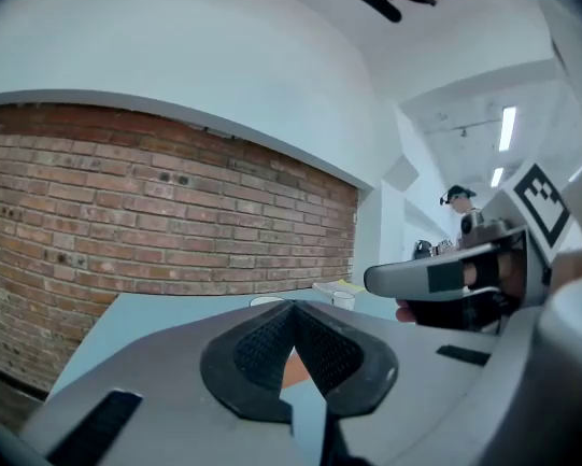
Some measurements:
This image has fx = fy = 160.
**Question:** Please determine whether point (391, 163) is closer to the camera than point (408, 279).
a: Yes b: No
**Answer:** b

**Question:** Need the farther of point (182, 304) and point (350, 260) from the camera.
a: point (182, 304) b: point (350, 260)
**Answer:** b

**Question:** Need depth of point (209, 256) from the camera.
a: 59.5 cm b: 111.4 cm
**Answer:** a

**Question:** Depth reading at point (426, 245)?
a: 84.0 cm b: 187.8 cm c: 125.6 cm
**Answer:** b

